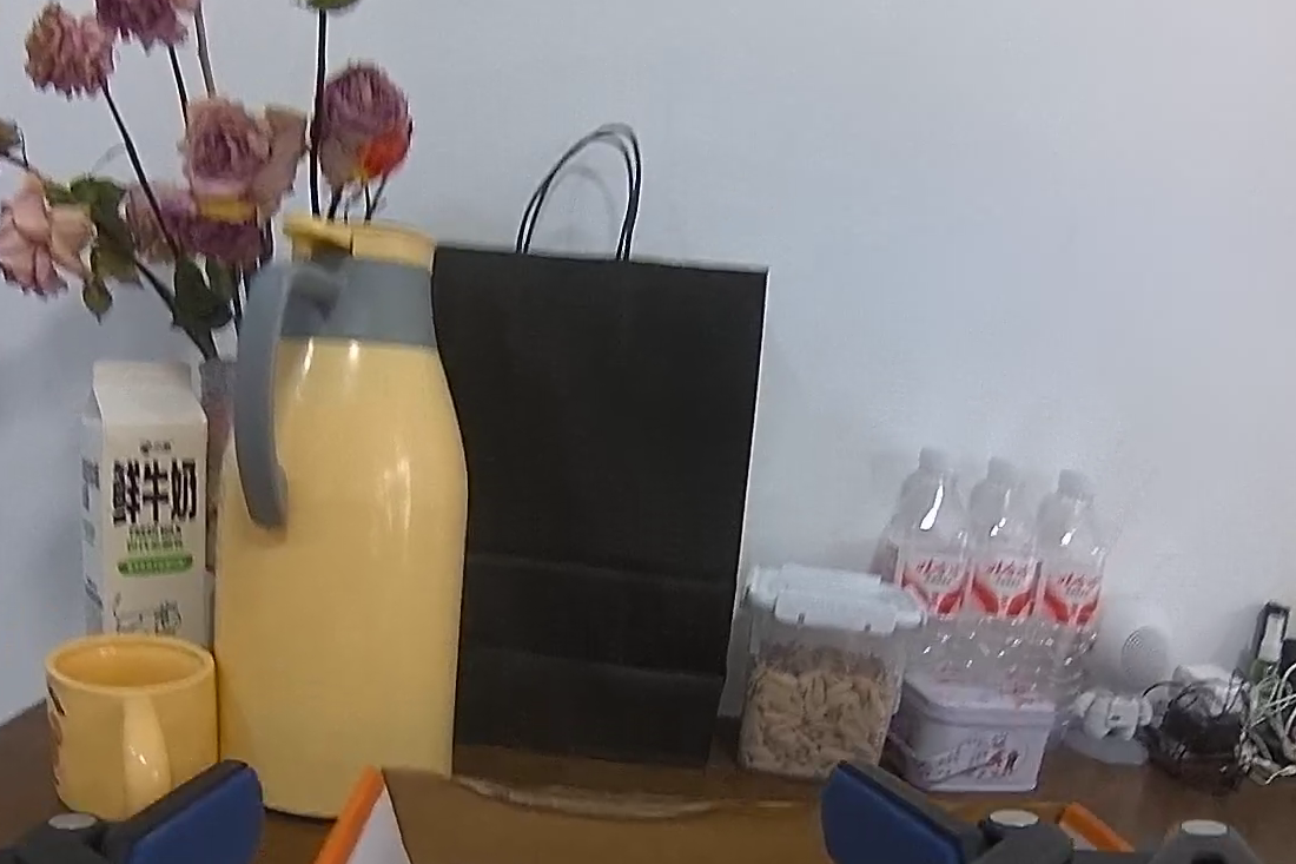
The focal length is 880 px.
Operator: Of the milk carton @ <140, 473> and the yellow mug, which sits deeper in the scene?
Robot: The milk carton, I'd say.
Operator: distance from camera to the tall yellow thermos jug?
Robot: I'd estimate 0.423 metres.
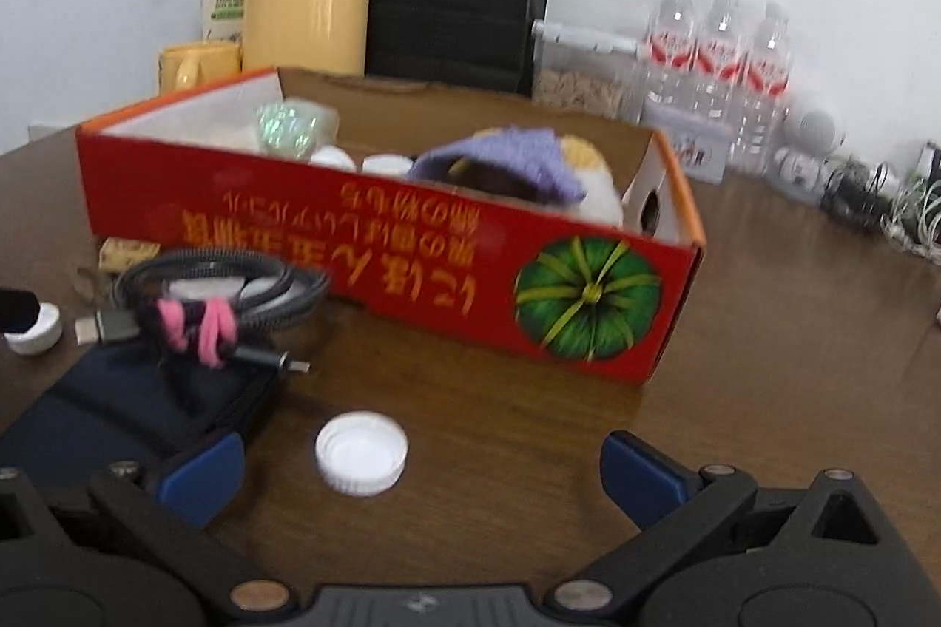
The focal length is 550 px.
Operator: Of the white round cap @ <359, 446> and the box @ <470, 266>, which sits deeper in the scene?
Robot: The box, I'd say.
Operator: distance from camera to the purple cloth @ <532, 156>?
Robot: I'd estimate 0.273 metres.
